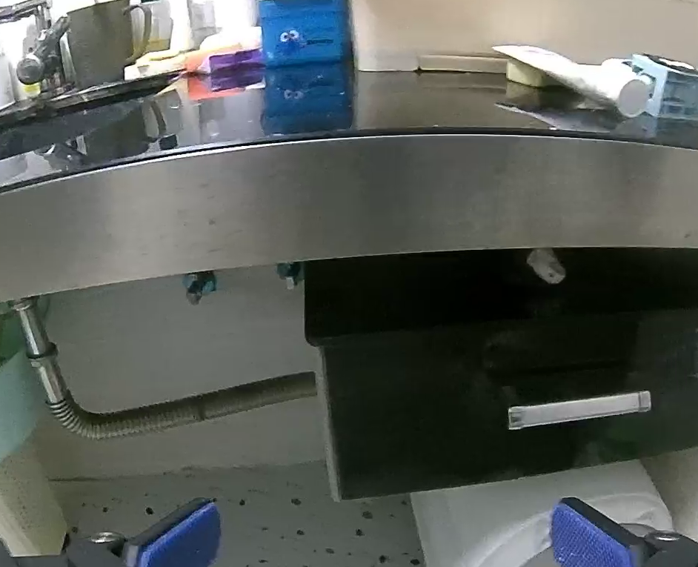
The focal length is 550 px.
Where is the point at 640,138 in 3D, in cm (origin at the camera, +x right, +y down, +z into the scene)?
(17.8, -9.8, 30.4)

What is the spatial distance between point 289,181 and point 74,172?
12.5cm

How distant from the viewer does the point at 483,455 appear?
499 mm

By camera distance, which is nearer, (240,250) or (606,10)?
(240,250)

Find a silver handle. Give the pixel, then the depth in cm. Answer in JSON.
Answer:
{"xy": [578, 409], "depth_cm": 45.6}

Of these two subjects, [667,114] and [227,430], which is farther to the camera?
[227,430]

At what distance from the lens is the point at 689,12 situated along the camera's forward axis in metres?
0.447

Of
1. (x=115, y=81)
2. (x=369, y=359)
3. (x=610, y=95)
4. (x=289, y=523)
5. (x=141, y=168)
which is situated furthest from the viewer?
(x=289, y=523)

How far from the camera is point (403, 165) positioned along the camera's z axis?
0.986ft

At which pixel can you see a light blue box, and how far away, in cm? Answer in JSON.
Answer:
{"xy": [670, 84], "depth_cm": 35.0}

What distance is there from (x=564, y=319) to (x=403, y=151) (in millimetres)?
242

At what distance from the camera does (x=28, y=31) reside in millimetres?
630

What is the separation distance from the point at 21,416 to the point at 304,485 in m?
0.589

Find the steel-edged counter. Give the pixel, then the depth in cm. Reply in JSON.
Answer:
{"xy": [313, 184], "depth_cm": 30.2}

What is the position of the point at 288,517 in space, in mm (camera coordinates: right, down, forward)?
(-120, 440, 979)

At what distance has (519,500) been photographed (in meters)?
0.637

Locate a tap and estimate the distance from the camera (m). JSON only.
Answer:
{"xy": [52, 56], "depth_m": 0.613}

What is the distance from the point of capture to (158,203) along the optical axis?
298 mm

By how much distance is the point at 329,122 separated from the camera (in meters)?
0.315

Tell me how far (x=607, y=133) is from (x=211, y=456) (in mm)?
1004

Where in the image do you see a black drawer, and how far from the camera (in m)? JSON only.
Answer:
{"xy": [447, 421], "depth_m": 0.478}

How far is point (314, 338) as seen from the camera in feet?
1.462

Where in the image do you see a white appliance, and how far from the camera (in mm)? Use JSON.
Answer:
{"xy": [536, 539], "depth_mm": 598}
